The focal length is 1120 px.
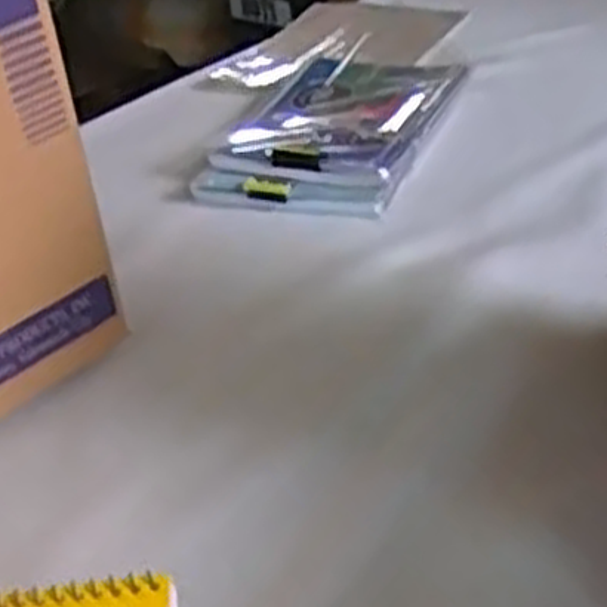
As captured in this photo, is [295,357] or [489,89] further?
[489,89]

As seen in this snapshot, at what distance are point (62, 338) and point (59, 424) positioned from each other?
5.3 centimetres

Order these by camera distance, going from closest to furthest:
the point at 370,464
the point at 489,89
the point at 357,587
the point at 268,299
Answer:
the point at 357,587 → the point at 370,464 → the point at 268,299 → the point at 489,89

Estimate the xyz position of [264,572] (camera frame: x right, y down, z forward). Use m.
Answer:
(-0.020, 0.134, 0.552)

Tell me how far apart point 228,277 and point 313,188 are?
121 mm

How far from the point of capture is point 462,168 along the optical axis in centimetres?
91.1

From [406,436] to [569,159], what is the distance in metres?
0.367

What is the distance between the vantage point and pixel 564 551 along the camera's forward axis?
0.544 metres

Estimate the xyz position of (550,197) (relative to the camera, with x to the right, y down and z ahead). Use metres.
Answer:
(0.189, -0.081, 0.863)

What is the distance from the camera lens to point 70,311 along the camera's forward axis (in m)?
0.687

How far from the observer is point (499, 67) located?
1.048 metres

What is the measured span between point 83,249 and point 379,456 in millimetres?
220

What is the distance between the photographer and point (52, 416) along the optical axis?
0.682 meters

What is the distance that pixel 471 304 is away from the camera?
29.79 inches

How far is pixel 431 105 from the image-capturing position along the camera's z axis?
982mm

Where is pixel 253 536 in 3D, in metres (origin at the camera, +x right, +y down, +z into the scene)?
(-0.026, 0.121, 0.574)

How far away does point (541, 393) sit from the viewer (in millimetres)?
658

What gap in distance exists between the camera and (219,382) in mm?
702

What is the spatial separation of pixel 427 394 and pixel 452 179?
28.4cm

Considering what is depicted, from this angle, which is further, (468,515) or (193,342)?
(193,342)

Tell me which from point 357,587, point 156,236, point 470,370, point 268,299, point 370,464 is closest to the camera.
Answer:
point 357,587

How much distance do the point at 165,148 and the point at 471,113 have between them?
0.914 feet
